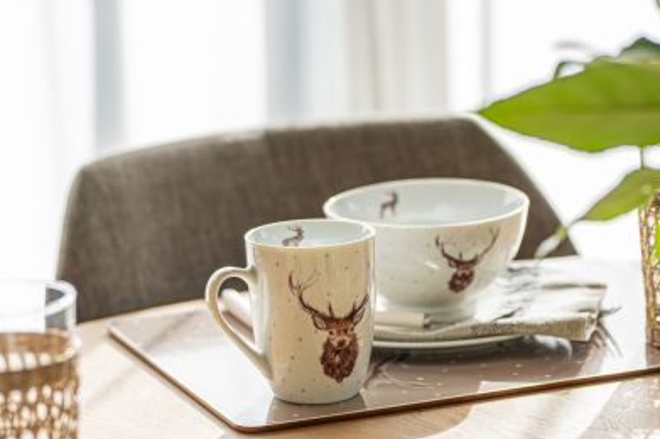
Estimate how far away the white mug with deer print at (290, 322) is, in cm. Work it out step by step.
Endpoints: (297, 219), (295, 404)
Real span ~ 13.0 cm
Apparent span = sqrt((297 - 295)**2 + (404 - 219)**2) = 185 px
Focal length ~ 1530 px
Depth = focal length * real span / apparent span = 1530 * 13.0 / 185 = 107.5 cm
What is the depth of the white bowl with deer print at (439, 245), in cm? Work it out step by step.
Endpoints: (322, 210), (529, 210)
Real span ~ 16.2 cm
Apparent span = 529 - 322 = 207 px
Depth = focal length * real span / apparent span = 1530 * 16.2 / 207 = 119.7 cm
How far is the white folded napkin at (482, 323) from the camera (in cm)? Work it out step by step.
Endpoints: (227, 314), (607, 294)
Real span ~ 30.1 cm
Apparent span = sqrt((607 - 227)**2 + (314 - 294)**2) = 381 px
Depth = focal length * real span / apparent span = 1530 * 30.1 / 381 = 120.9 cm
